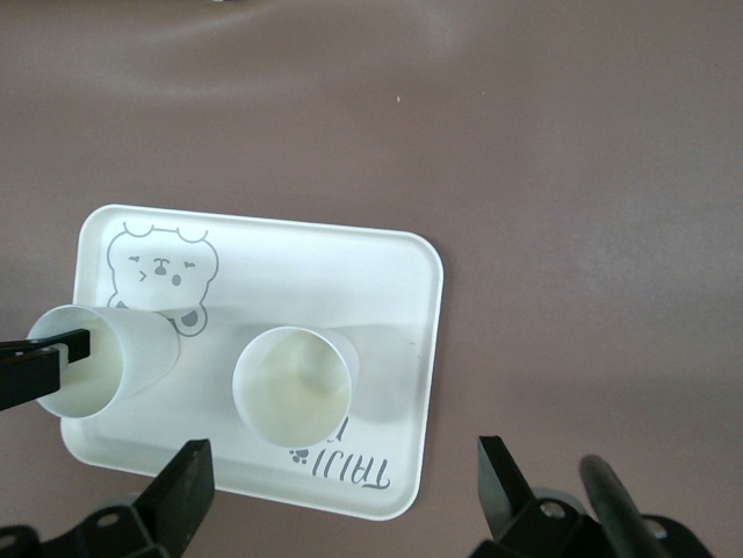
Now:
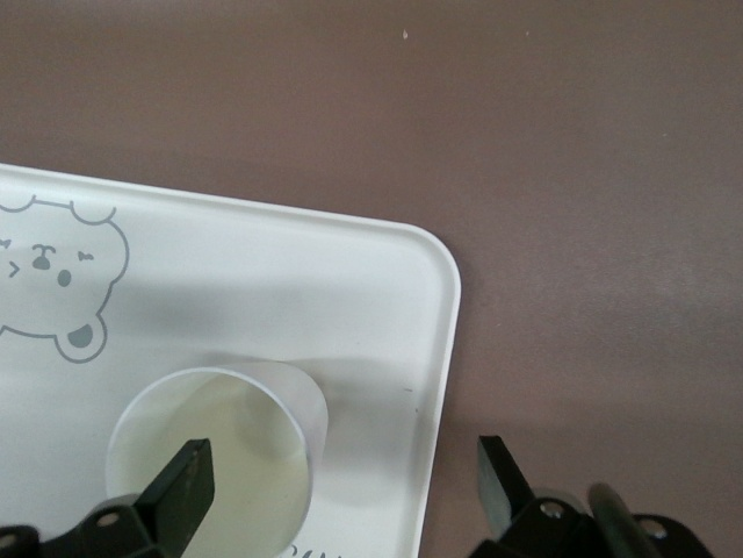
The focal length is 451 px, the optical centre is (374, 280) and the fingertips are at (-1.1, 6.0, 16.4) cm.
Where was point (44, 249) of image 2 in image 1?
[162, 261]
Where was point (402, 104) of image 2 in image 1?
[398, 147]
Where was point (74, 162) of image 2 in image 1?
[177, 201]
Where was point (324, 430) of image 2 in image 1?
[357, 373]
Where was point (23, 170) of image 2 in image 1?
[143, 208]
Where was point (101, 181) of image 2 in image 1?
[195, 213]
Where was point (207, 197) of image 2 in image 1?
[268, 220]
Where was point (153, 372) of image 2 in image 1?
[242, 339]
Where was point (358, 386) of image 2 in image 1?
[378, 342]
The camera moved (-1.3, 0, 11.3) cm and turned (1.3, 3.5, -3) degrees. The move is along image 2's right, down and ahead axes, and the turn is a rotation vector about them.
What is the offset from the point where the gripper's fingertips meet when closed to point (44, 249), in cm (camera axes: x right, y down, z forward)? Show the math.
Same point in image 1: (162, 261)
Lens distortion: small
Without the rotation = (162, 261) rotated by (-1.3, -3.5, 3) degrees = (129, 259)
Parallax in x = 129 - 44 = 85 px
Pixels from centre = 129 - 374 = -245 px
Depth = (focal length · move right - pixels from centre · move ahead) / parallax = (451 · (-1.3) - (-245) · 11.3) / 85 = (-586.3 - (-2768.5)) / 85 = 2182.2 / 85 = 25.7 cm
Right of the camera ≈ -19.1 cm
Down from the camera ≈ -1.8 cm
Offset = (right, down, depth) - fingertips = (-19.1, -1.8, 25.7) - (-1.1, 6.0, 16.4) = (-18.0, -7.8, 9.3) cm
Would closing now pinch that exact spot? no
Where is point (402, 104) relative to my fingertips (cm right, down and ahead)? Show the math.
Same point in image 1: (398, 147)
Lens distortion: small
Without the rotation = (398, 147) rotated by (-1.3, -3.5, 3) degrees = (377, 159)
Parallax in y = 159 - 104 = 55 px
Pixels from centre = 159 - 280 = -121 px
Depth = (focal length · move down - pixels from centre · move ahead) / parallax = (451 · 0 - (-121) · 11.3) / 55 = (0 - (-1367.3)) / 55 = 1367.3 / 55 = 24.9 cm
Right of the camera = (x - centre x) · depth / focal length = (402 - 374) · 24.9 / 451 = 1.5 cm
Down from the camera = (y - centre y) · depth / focal length = (104 - 280) · 24.9 / 451 = -9.7 cm
Offset = (right, down, depth) - fingertips = (1.5, -9.7, 24.9) - (-1.1, 6.0, 16.4) = (2.6, -15.7, 8.5) cm
Would closing now pinch that exact spot? no
